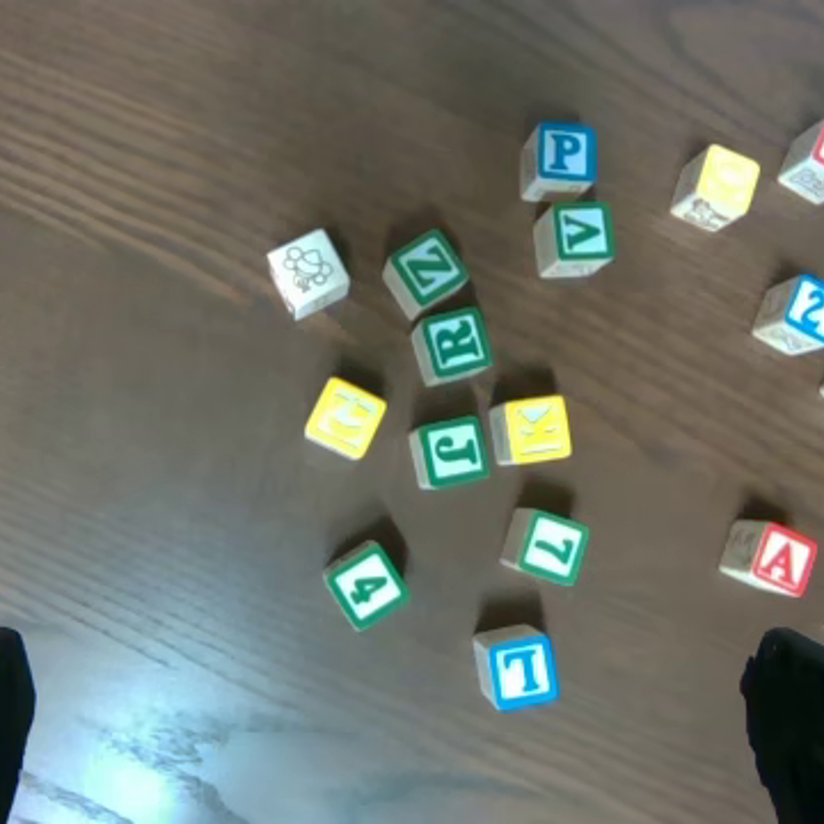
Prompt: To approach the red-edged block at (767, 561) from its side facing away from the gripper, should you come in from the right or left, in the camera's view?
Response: right

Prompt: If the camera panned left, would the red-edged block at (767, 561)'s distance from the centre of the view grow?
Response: yes

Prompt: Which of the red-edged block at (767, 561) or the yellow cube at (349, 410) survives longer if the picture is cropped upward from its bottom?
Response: the yellow cube

